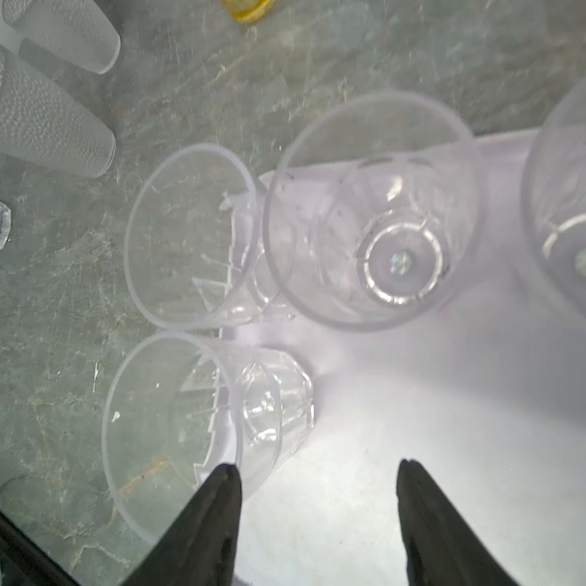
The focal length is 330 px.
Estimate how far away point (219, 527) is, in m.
0.08
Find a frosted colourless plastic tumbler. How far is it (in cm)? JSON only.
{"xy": [16, 113], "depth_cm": 26.7}
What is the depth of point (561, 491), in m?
0.15
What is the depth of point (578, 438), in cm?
15.4
